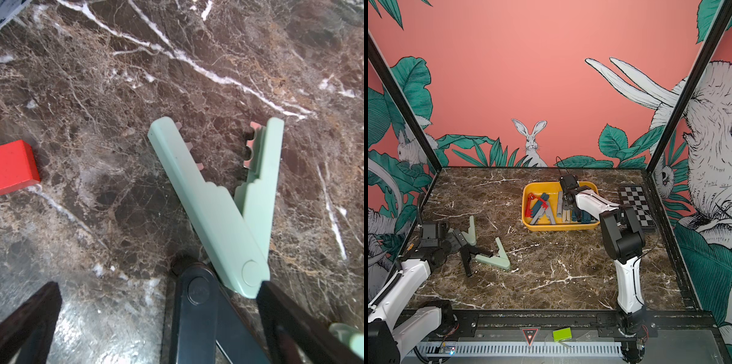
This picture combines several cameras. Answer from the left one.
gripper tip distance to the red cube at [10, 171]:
129 mm.
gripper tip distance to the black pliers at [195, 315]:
59 mm.
